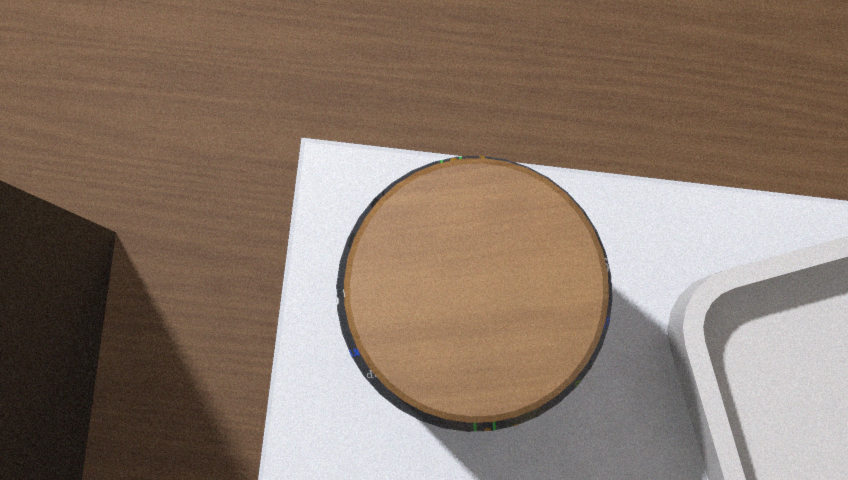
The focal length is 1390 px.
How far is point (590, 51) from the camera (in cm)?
136.6
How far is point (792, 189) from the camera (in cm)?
135.3
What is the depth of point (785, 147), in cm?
135.7
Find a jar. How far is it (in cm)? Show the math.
Pixel: (474, 293)
Endpoints: (377, 390), (571, 196)
Size in pixels = √((571 - 377)² + (390 - 196)²) = 274 px
Real size ≈ 8.7 cm
Depth = focal length × real size / size in pixels = 1390 × 8.7 / 274 = 44.1 cm
